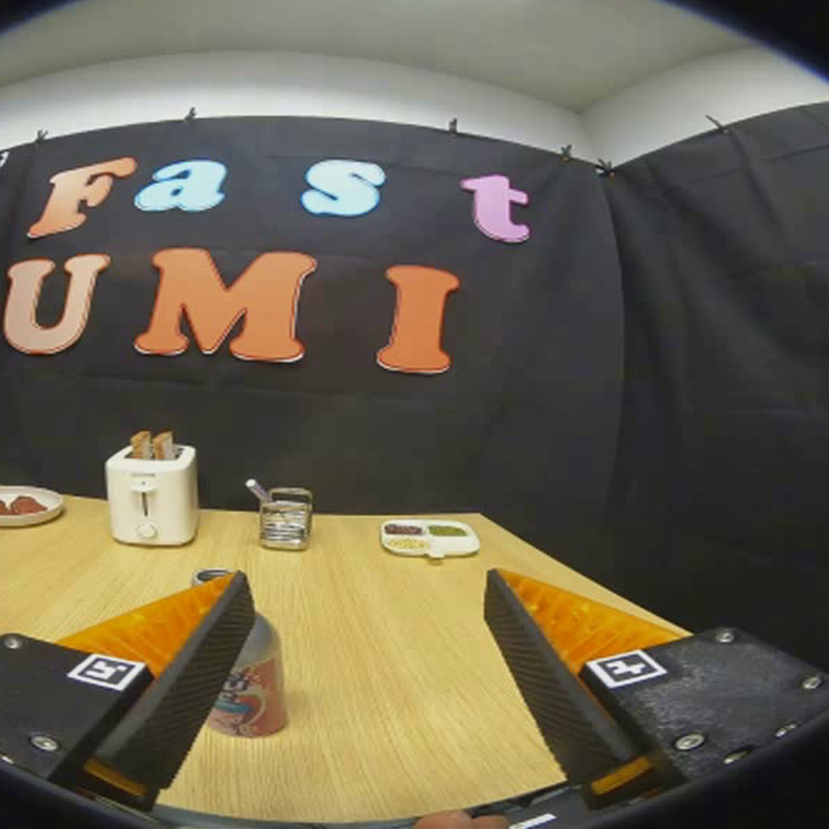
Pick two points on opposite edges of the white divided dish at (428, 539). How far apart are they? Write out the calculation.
Real size: about 17.2 cm
Edge pixels: (380, 538), (479, 538)
Size in the image = 479 - 380 = 99 px
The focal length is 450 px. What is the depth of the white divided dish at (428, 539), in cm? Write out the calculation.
Depth = focal length * real size / size in the image = 450 * 17.2 / 99 = 78.2 cm
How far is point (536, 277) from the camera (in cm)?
100.8
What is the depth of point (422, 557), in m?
0.70
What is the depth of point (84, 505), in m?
0.82
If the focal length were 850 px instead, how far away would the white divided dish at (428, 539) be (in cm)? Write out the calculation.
Depth = focal length * real size / size in the image = 850 * 17.2 / 99 = 147.7 cm
